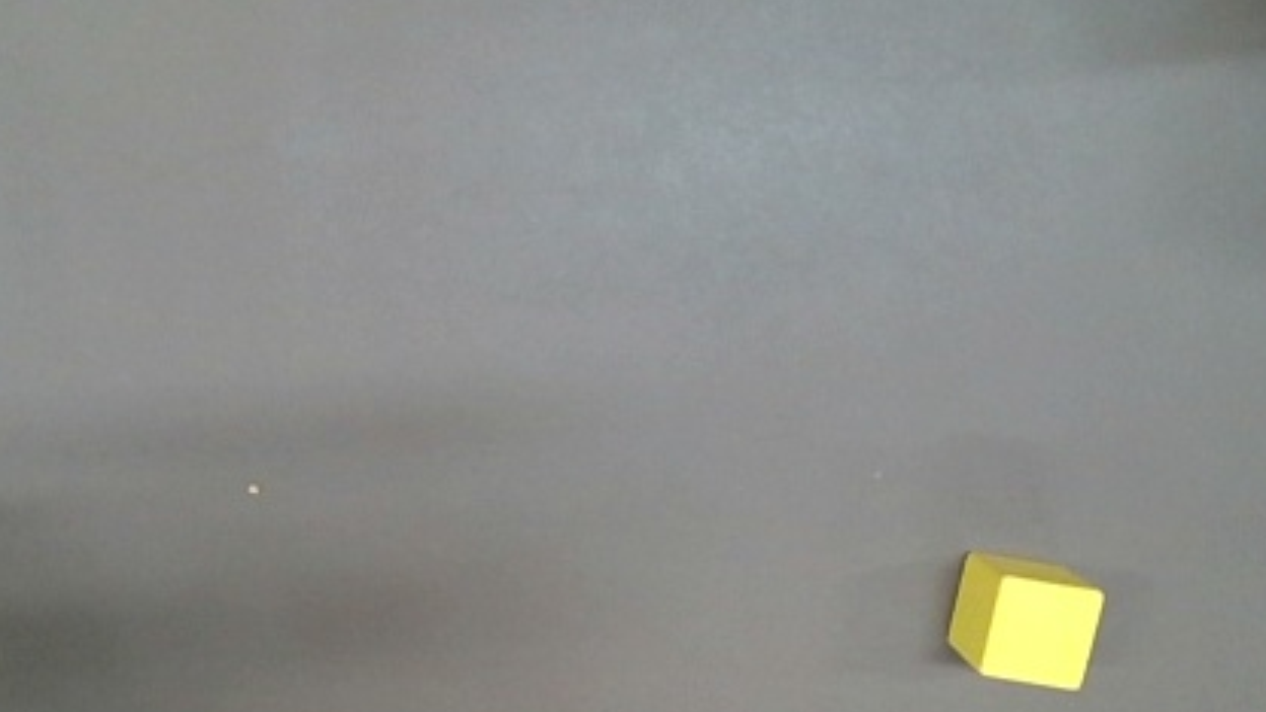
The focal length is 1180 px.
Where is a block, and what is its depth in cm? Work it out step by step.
Position in the image: (1030, 622)
Opposite edges: (1012, 683), (1037, 564)
Size in the image = √((1037 - 1012)² + (683 - 564)²) = 122 px
Real size ≈ 5.7 cm
Distance from the camera = focal length · real size / size in the image = 1180 · 5.7 / 122 = 55.1 cm
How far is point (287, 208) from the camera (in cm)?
56.8
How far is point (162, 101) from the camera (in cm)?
56.1
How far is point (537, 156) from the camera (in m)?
0.561
